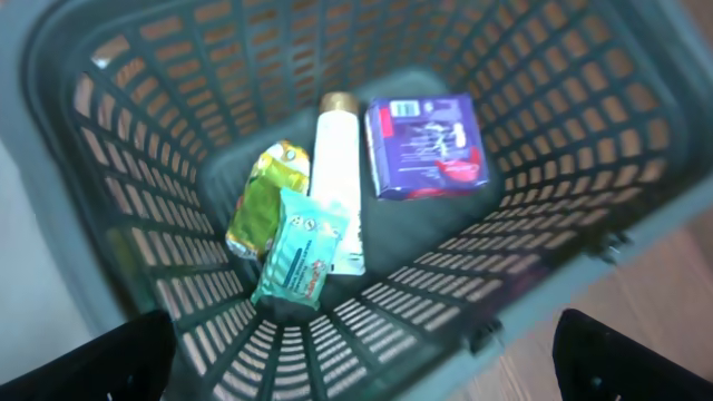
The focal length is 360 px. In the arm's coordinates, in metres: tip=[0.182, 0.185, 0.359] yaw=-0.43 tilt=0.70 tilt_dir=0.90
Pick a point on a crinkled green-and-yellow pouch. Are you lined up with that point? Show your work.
Crinkled green-and-yellow pouch: pixel (264, 201)
Spot straight below the gripper: (299, 292)
Offset right in the image ≈ -0.043 m
Offset up in the image ≈ 0.096 m
Image right, in the arm's axes = (cos(yaw), sin(yaw)) = (cos(-0.43), sin(-0.43)) = (0.909, -0.417)
Image up, in the arm's axes = (-sin(yaw), cos(yaw)) = (0.417, 0.909)
Move = offset right × image right + offset up × image up = -0.043 × (0.909, -0.417) + 0.096 × (0.417, 0.909) = (0.001, 0.105) m
Goal = tip + move = (0.182, 0.185) + (0.001, 0.105) = (0.183, 0.290) m
Distance to move = √(0.001² + 0.105²) = 0.105 m
Lined up (within 0.02 m)? 0.105 ≥ 0.02, so no
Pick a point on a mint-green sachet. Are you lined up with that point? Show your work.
Mint-green sachet: pixel (299, 247)
Spot straight below the gripper: (299, 292)
Offset right in the image ≈ -0.004 m
Offset up in the image ≈ 0.047 m
Image right, in the arm's axes = (cos(yaw), sin(yaw)) = (cos(-0.43), sin(-0.43)) = (0.909, -0.417)
Image up, in the arm's axes = (-sin(yaw), cos(yaw)) = (0.417, 0.909)
Move = offset right × image right + offset up × image up = -0.004 × (0.909, -0.417) + 0.047 × (0.417, 0.909) = (0.016, 0.044) m
Goal = tip + move = (0.182, 0.185) + (0.016, 0.044) = (0.198, 0.229) m
Distance to move = √(0.016² + 0.044²) = 0.047 m
Lined up (within 0.02 m)? 0.047 ≥ 0.02, so no
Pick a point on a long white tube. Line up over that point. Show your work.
Long white tube: pixel (337, 184)
Spot straight below the gripper: (299, 292)
Offset right in the image ≈ 0.037 m
Offset up in the image ≈ 0.125 m
Image right, in the arm's axes = (cos(yaw), sin(yaw)) = (cos(-0.43), sin(-0.43)) = (0.909, -0.417)
Image up, in the arm's axes = (-sin(yaw), cos(yaw)) = (0.417, 0.909)
Move = offset right × image right + offset up × image up = 0.037 × (0.909, -0.417) + 0.125 × (0.417, 0.909) = (0.086, 0.098) m
Goal = tip + move = (0.182, 0.185) + (0.086, 0.098) = (0.268, 0.283) m
Distance to move = √(0.086² + 0.098²) = 0.130 m
Lined up to begin with (within 0.02 m)? 0.130 ≥ 0.02, so no
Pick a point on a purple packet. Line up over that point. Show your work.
Purple packet: pixel (426, 146)
Spot straight below the gripper: (299, 292)
Offset right in the image ≈ 0.137 m
Offset up in the image ≈ 0.169 m
Image right, in the arm's axes = (cos(yaw), sin(yaw)) = (cos(-0.43), sin(-0.43)) = (0.909, -0.417)
Image up, in the arm's axes = (-sin(yaw), cos(yaw)) = (0.417, 0.909)
Move = offset right × image right + offset up × image up = 0.137 × (0.909, -0.417) + 0.169 × (0.417, 0.909) = (0.195, 0.096) m
Goal = tip + move = (0.182, 0.185) + (0.195, 0.096) = (0.377, 0.281) m
Distance to move = √(0.195² + 0.096²) = 0.217 m
Lined up to begin with (within 0.02 m)? 0.217 ≥ 0.02, so no
